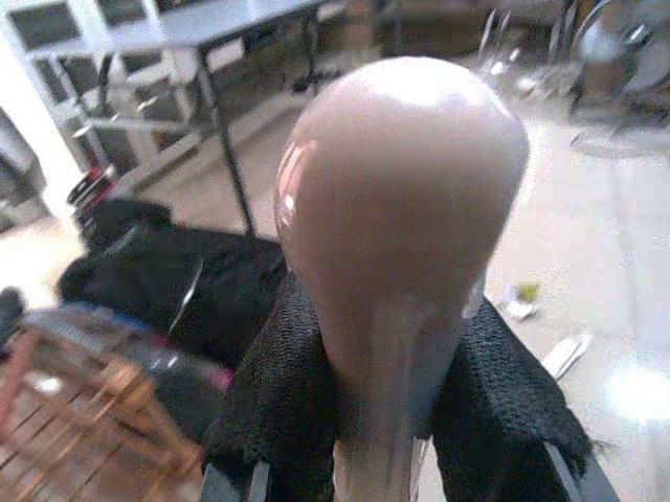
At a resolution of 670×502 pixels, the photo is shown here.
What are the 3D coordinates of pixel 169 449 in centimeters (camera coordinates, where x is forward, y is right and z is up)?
(61.4, -24.3, -28.2)

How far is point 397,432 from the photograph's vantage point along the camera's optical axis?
0.223 ft

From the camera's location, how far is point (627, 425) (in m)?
0.783

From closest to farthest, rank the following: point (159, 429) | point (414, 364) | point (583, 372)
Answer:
point (414, 364) < point (159, 429) < point (583, 372)

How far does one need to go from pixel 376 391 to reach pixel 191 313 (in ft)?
2.535

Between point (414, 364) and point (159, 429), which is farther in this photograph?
point (159, 429)

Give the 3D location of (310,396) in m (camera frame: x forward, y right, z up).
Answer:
(0.064, -0.004, -0.021)

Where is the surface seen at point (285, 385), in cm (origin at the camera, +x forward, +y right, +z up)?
(6.2, -0.8, -1.9)

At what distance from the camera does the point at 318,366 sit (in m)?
0.065

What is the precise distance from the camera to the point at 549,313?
99.6 cm

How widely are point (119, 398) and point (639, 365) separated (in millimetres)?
943

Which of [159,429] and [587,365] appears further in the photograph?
[587,365]

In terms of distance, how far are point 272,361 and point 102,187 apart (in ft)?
4.160

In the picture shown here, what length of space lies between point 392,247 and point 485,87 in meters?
0.029

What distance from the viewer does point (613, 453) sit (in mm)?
751

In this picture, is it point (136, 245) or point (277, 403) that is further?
point (136, 245)

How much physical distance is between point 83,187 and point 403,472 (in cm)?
127.9

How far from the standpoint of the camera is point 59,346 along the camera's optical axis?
1.841 feet

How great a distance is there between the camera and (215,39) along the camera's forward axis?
0.971 metres

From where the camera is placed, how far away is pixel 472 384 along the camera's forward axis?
62 millimetres

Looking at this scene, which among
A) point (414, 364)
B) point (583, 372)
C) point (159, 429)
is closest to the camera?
point (414, 364)

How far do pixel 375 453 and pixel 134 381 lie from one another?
48.7 cm

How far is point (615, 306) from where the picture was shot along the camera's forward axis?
98.4cm
